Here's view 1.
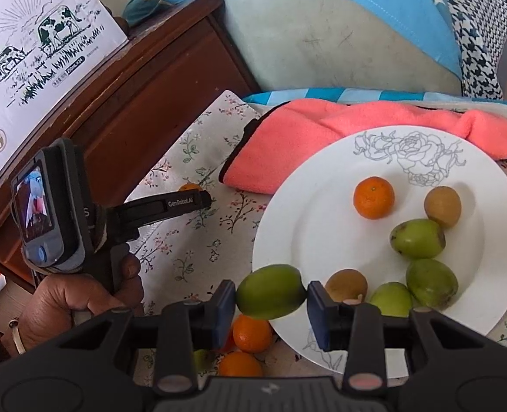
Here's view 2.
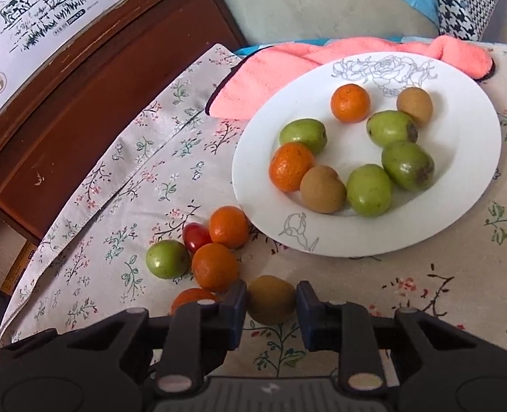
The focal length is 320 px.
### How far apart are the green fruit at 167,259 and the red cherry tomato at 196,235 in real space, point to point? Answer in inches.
1.1

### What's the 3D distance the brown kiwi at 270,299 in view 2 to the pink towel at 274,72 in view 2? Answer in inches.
10.4

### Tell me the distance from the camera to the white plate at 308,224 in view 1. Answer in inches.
10.3

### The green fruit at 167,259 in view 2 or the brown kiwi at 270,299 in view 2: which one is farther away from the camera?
green fruit

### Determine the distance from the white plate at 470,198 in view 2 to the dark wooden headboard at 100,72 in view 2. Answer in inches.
16.5

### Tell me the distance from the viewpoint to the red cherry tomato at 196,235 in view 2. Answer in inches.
9.3

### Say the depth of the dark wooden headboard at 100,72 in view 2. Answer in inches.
14.3

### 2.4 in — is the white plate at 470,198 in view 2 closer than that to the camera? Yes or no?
No.

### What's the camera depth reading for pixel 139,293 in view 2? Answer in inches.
9.9

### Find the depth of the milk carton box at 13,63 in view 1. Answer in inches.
11.7

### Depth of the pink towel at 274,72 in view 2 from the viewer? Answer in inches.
12.8

